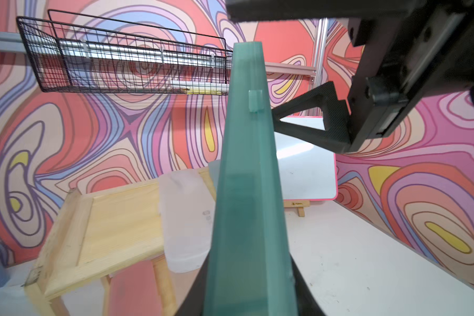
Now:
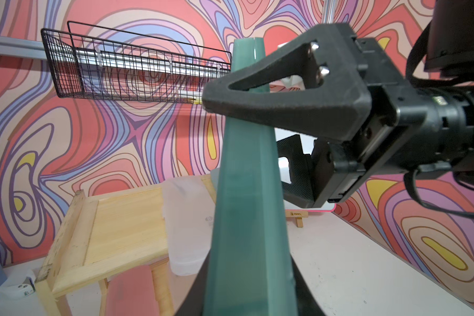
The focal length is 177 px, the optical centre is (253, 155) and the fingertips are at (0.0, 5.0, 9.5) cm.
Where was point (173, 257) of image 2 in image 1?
[169, 255]
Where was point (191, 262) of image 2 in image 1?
[189, 258]
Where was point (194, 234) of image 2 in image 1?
[191, 230]
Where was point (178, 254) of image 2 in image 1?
[174, 251]
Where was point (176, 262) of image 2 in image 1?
[173, 259]
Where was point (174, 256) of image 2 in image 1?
[171, 253]
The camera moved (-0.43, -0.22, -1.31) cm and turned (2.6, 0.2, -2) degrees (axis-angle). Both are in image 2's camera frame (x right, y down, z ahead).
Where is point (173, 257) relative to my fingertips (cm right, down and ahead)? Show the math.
Same point in image 1: (169, 255)
Lens distortion: small, but non-square pixels can throw off triangulation
Depth by eye: about 19.6 cm
Right of the camera: about -8.9 cm
Down from the camera: about 10.6 cm
Offset = (right, down, depth) - fingertips = (-8.9, 10.6, 19.6) - (0.0, 5.0, 9.5) = (-8.9, 5.6, 10.1) cm
Is that point where the fingertips would close? no
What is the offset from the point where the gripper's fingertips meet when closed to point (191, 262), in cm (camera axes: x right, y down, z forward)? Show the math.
Same point in image 1: (189, 258)
Lens distortion: small
With the camera's turn undone = (189, 258) rotated by (-2.6, -0.2, 2) degrees = (183, 267)
Shift in x = 183 - 191 = -8 px, too small to triangulate
Depth by eye: about 19.3 cm
Right of the camera: about -6.7 cm
Down from the camera: about 10.9 cm
Offset = (right, down, depth) - fingertips = (-6.7, 10.9, 19.3) - (0.0, 5.0, 9.5) = (-6.7, 5.9, 9.8) cm
Is that point where the fingertips would close? no
